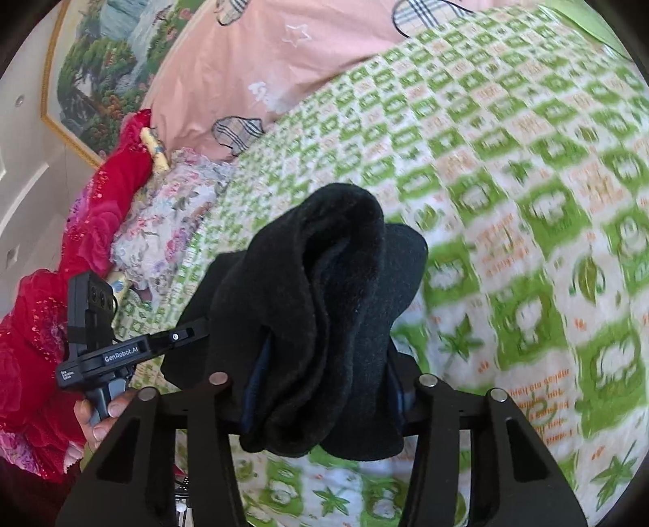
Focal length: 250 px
Figure out whether pixel <474, 80> or pixel <125, 292> is nearer the camera. pixel <474, 80>
What's the range from the camera to pixel <147, 166> (centimeters)? No need to be exact. Don't use digits. sixty-two centimetres
Between pixel <492, 126> and pixel <478, 269>, what's the distance (centimeters)? No need to be exact. Don't use digits. fifteen centimetres
Does pixel <478, 269> sit beyond the 20 centimetres mark from the camera? nope
Please compute the straight-line distance between pixel <177, 254> and pixel <474, 80>. Answer in centimeters. No need to be exact. Don't use digits. seventy-two centimetres
camera-to-pixel <177, 254> minus camera-to-pixel <492, 126> (centimeters)? No need to be exact. Don't use digits. forty-two centimetres
